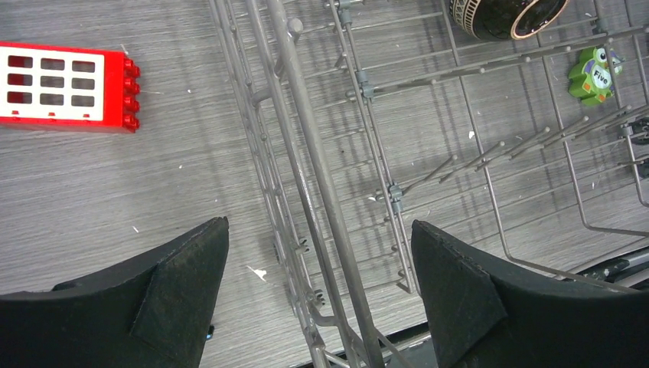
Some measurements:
- How far should you strafe to line up with the red block @ (70,88)?
- It's 0.202 m to the left.
- Estimate how much forward motion is left before the fingertips draw even with the dish rack @ (341,88).
- Still 0.219 m.
- if the hand moves 0.069 m straight ahead, does it still fall short of the red block @ (70,88)
- yes
- Please say if the dish rack @ (341,88) is on the left or right of the tool.
- Right for the dish rack @ (341,88).
